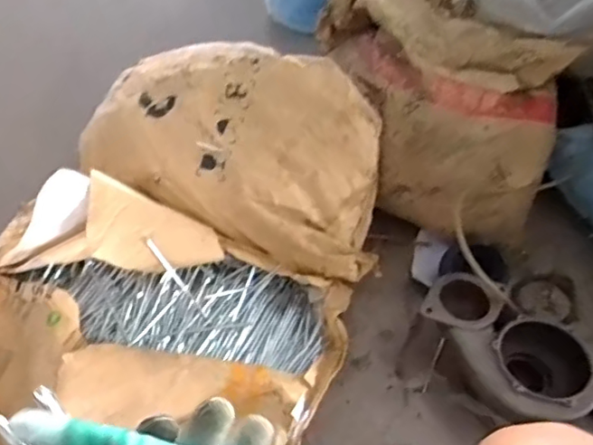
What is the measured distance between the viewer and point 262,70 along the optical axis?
97.8 centimetres

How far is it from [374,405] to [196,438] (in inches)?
27.59

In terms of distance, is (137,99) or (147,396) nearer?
(147,396)

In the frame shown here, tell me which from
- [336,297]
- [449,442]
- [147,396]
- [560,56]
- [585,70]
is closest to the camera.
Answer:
[147,396]

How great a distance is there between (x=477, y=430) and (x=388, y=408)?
138 millimetres

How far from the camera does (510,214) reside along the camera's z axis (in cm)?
107.1

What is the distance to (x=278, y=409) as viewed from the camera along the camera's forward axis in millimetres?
817

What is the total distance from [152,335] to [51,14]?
2.560ft

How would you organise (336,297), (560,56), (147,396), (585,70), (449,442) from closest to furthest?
1. (147,396)
2. (449,442)
3. (336,297)
4. (560,56)
5. (585,70)

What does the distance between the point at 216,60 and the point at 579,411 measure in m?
0.794

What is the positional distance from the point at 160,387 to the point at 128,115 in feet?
1.672

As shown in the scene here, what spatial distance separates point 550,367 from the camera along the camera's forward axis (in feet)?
3.082

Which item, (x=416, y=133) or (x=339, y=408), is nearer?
(x=339, y=408)

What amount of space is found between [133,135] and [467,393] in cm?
71.3

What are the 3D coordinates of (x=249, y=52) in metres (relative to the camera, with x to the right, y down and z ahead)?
(-0.089, -0.278, 1.006)

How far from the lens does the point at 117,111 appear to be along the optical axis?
1036 millimetres

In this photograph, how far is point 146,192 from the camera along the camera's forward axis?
97.1 centimetres

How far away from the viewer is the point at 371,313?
1.010 m

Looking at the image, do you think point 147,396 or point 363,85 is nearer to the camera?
point 147,396

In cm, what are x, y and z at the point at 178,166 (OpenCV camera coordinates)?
(-20.5, -9.1, 95.6)

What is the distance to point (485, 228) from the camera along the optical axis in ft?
3.551

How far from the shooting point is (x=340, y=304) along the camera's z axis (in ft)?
3.185

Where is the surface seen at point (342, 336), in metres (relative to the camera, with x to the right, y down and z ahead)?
(0.072, 0.194, 0.931)
